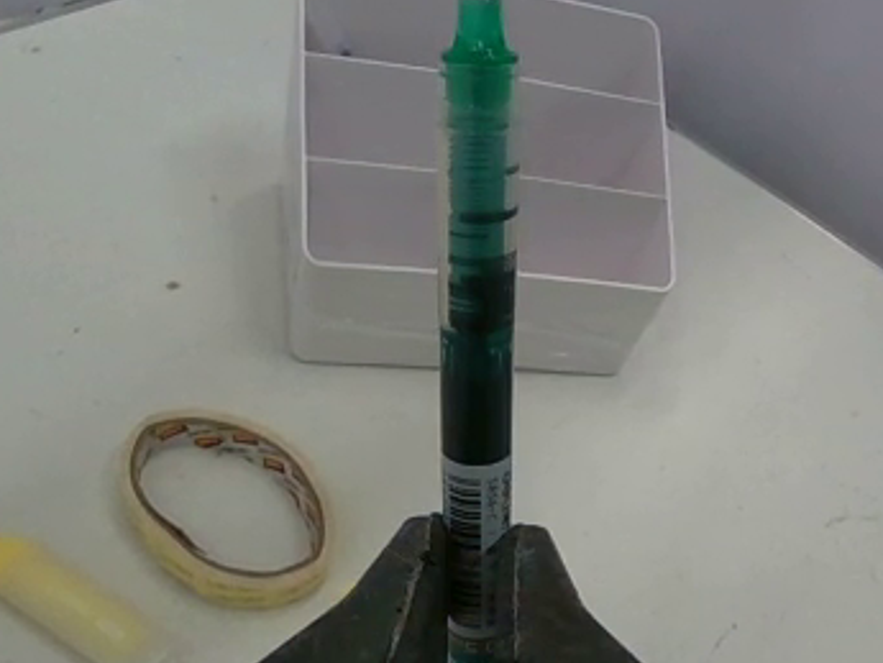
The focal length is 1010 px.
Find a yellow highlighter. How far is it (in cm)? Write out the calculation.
Location: (88, 618)
Edge pixels: (48, 631), (86, 577)
Size in pixels = √((86 - 48)² + (631 - 577)²) = 66 px
Physical size ≈ 2.4 cm
Distance = focal length × physical size / size in pixels = 1010 × 2.4 / 66 = 36.7 cm
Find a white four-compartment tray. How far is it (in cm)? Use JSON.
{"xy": [372, 29], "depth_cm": 52.0}
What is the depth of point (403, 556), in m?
0.127
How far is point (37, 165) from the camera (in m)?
0.539
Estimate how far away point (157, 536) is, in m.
0.412
